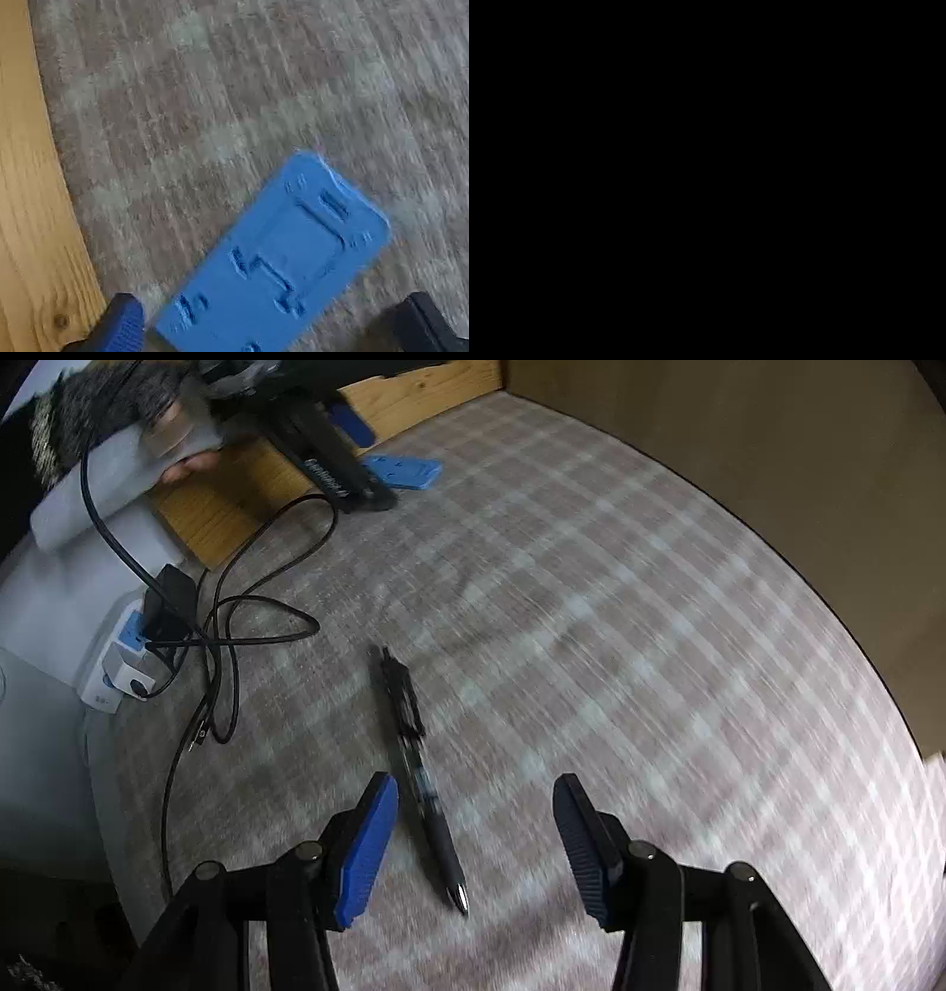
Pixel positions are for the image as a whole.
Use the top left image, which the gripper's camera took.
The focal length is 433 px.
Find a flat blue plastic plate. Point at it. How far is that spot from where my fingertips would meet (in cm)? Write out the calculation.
Where the fingertips would meet: pixel (273, 294), depth ≈ 13.1 cm
Flat blue plastic plate: pixel (276, 273), depth ≈ 11.8 cm
Forward = object depth - fingertip depth = 11.8 - 13.1 = -1.3 cm
Right of the fingertips ≈ 0.1 cm
Down from the fingertips ≈ -1.0 cm
Distance = √(forward² + right² + down²) = √((-1.3)² + 0.1² + (-1.0)²) = 1.6 cm
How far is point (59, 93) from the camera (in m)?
0.14
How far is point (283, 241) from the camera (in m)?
0.12
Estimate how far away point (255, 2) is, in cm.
11.9
